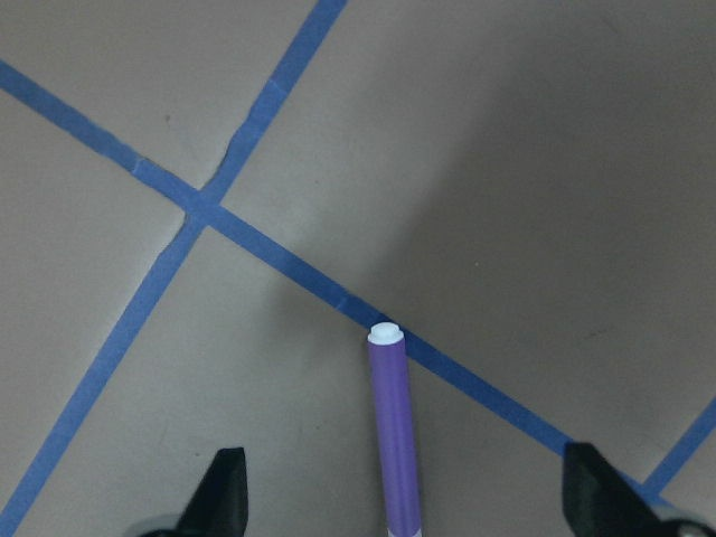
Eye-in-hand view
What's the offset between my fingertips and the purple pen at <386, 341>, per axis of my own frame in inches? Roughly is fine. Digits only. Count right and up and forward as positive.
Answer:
0, 1, 2
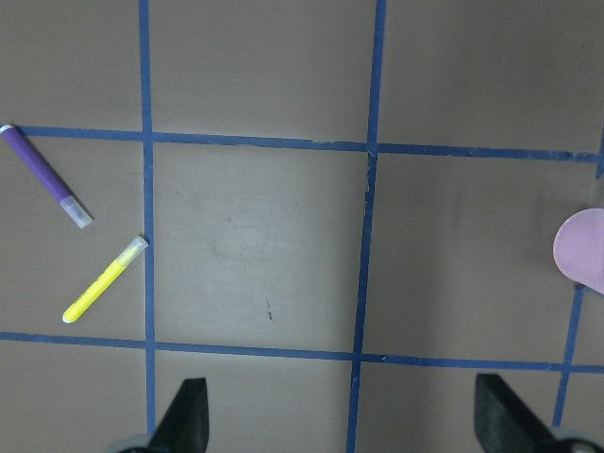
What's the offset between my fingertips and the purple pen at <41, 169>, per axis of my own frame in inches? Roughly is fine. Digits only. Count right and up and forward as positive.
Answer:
-12, 3, 13
